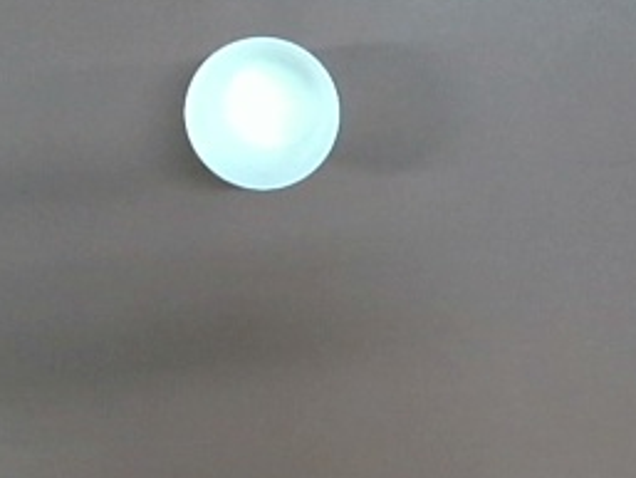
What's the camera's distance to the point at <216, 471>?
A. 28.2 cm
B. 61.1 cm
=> B. 61.1 cm
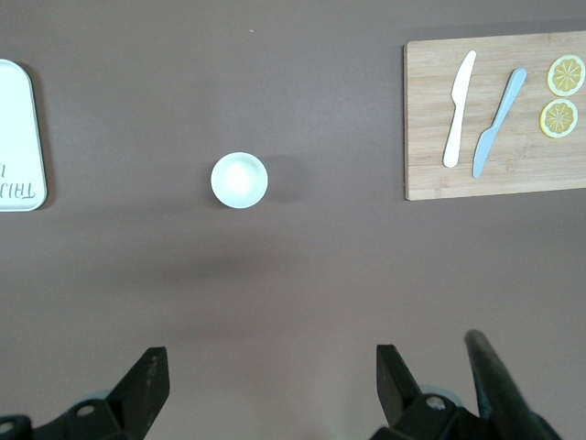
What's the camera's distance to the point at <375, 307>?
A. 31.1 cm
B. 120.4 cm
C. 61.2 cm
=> C. 61.2 cm
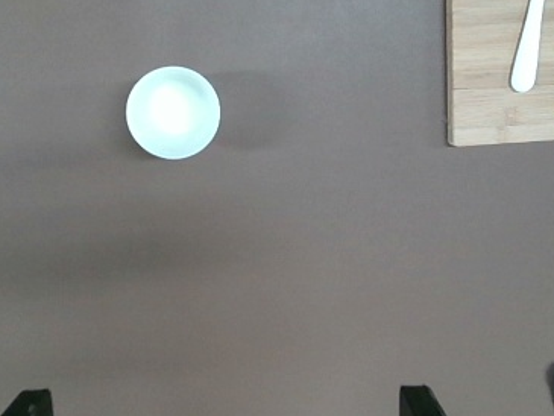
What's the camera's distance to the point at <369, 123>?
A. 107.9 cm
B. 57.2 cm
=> B. 57.2 cm
